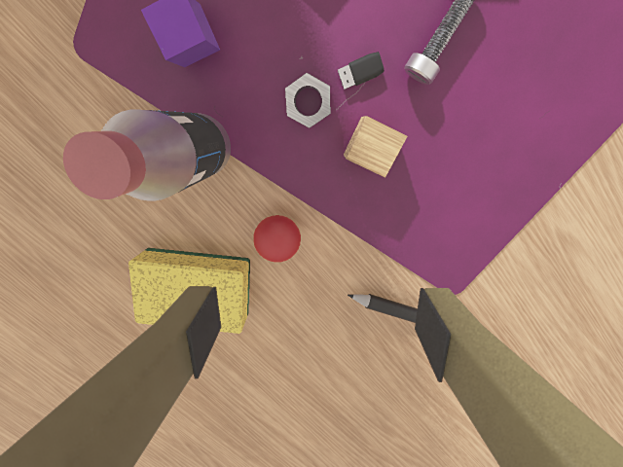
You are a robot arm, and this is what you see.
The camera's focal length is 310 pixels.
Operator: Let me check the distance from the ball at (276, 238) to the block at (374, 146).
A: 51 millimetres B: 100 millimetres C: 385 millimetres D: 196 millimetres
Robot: B
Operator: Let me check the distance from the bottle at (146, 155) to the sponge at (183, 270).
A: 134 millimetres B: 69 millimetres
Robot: A
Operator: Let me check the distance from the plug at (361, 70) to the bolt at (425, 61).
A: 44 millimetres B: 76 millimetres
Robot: A
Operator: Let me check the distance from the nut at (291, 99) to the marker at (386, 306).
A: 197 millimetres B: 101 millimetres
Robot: A
